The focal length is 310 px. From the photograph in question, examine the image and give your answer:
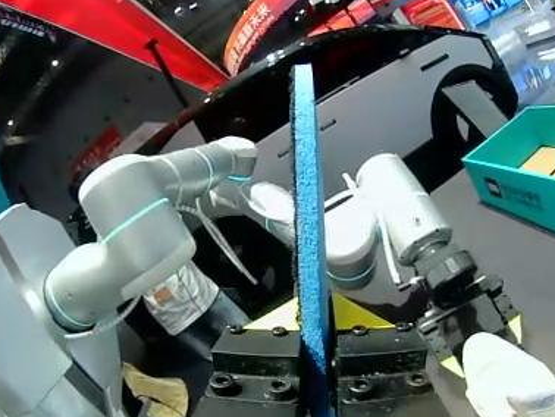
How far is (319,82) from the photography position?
2.52 meters

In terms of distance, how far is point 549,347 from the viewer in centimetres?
28.3

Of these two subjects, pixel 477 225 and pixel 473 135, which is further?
pixel 473 135

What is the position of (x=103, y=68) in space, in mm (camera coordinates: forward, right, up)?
(5465, -3857, 2870)

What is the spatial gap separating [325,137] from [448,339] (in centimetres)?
238.1

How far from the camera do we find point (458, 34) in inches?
88.45

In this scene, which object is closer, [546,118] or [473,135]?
[546,118]

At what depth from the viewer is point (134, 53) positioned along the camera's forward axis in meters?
5.37

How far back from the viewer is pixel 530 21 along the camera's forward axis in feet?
12.52

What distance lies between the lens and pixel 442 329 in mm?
353

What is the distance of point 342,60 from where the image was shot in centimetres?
244.5

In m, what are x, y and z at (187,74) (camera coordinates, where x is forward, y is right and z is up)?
(6.042, -2.006, 2.809)

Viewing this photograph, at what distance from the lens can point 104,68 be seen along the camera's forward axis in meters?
5.47

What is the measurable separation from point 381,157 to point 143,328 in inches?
141.69

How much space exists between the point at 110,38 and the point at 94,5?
86.8cm

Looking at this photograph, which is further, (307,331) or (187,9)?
(187,9)

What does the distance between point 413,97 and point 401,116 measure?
21.2cm

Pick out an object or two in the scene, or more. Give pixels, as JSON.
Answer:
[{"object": "insole", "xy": [303, 256]}]
